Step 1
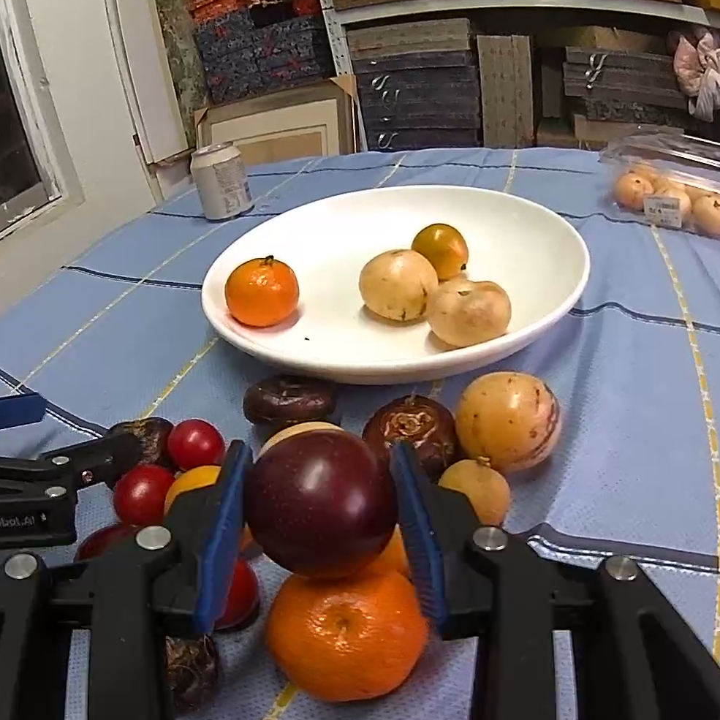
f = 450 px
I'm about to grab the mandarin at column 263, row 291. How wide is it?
4.7 cm
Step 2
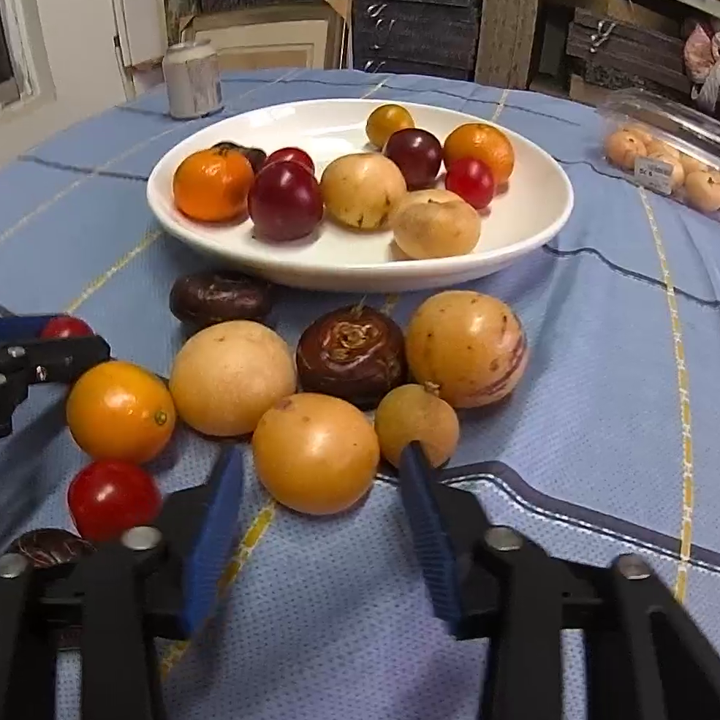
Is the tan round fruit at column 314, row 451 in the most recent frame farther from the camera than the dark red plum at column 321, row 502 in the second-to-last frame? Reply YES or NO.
YES
